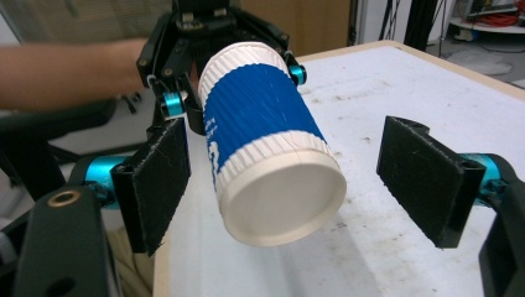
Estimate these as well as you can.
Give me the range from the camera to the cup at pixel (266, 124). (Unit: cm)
Roughly 11.3 centimetres from the viewpoint.
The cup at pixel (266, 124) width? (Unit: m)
roughly 0.051 metres
